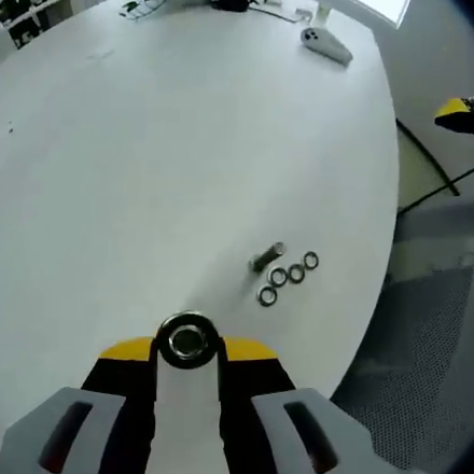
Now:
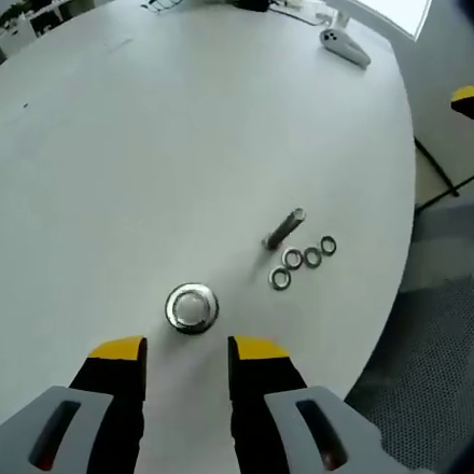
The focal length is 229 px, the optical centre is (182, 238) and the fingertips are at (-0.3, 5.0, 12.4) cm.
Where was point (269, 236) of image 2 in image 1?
[255, 259]
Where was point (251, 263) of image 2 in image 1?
[240, 281]
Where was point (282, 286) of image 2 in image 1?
[269, 302]
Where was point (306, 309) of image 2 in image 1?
[292, 319]
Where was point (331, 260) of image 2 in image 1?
[314, 273]
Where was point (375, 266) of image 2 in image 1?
[356, 275]
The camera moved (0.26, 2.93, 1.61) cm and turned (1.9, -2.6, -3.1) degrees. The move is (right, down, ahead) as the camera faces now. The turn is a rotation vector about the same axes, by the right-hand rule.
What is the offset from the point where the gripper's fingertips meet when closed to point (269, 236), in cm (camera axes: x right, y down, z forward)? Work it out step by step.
Match in image 1: (255, 259)
Lens distortion: small
Corrected for the turn = (255, 259) rotated by (-1.9, 2.6, 3.1) degrees = (265, 271)
Parallax in y = 271 - 236 = 35 px
Pixels from centre = 271 - 238 = 33 px
Depth = (focal length * move down - pixels from centre * move ahead) / parallax = (229 * 2.93 - 33 * 1.61) / 35 = (670.97 - 53.13) / 35 = 617.84 / 35 = 17.7 cm
Right of the camera: about 7.1 cm
Down from the camera: about -0.1 cm
Offset = (right, down, depth) - fingertips = (7.1, -0.1, 17.7) - (-0.3, 5.0, 12.4) = (7.4, -5.1, 5.3) cm
Between the fingers? no
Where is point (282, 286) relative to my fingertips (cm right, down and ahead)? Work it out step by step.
Match in image 1: (269, 302)
Lens distortion: too large to triangulate
Depth by eye: about 17.3 cm
Right of the camera: about 8.2 cm
Down from the camera: about 4.0 cm
Offset = (right, down, depth) - fingertips = (8.2, 4.0, 17.3) - (-0.3, 5.0, 12.4) = (8.5, -1.0, 4.9) cm
Between the fingers? no
